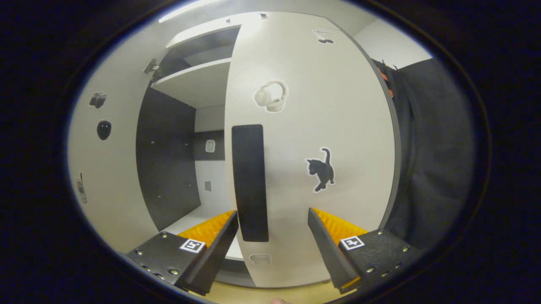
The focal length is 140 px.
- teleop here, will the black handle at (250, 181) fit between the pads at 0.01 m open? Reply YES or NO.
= NO
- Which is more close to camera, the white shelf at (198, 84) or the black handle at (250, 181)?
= black handle
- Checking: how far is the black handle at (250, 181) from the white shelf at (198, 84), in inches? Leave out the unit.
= 14.0
